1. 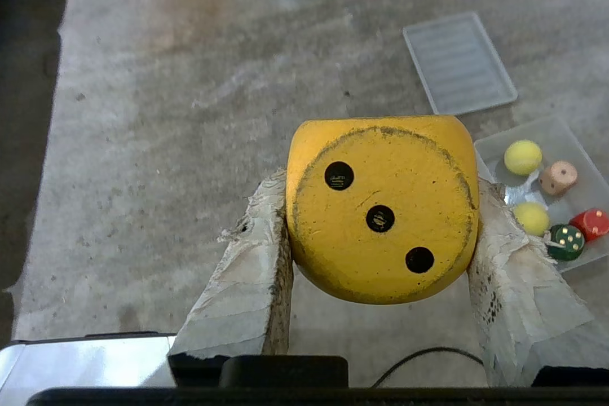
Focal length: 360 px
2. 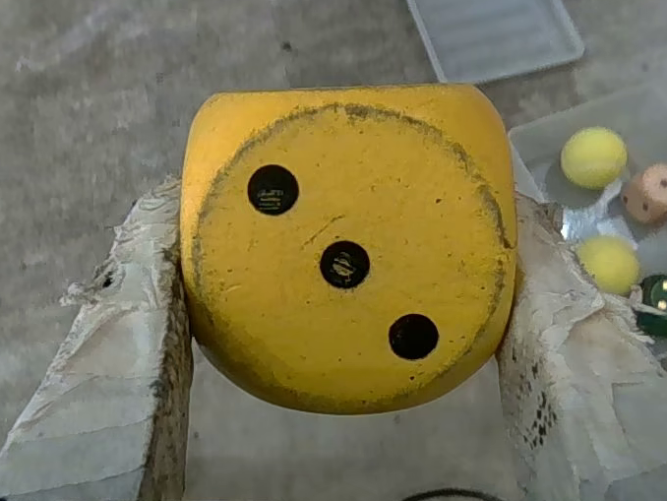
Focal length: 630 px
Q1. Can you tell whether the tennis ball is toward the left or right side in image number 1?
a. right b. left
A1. a. right

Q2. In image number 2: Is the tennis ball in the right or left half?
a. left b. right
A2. b. right

